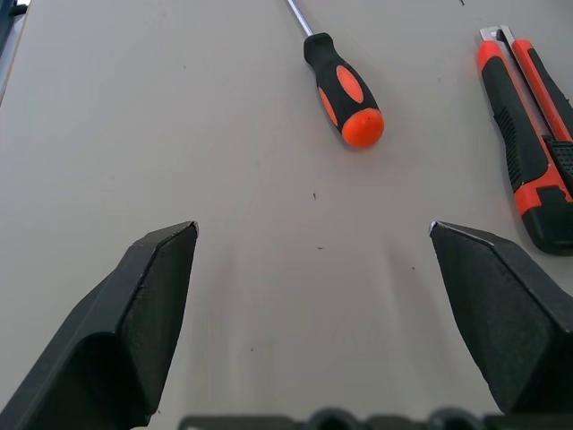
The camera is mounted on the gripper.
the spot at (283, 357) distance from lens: 140 millimeters
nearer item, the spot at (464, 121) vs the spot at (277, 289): The spot at (277, 289)
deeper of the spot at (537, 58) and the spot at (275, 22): The spot at (275, 22)
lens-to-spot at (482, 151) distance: 177 millimeters
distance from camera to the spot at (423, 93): 198 millimeters
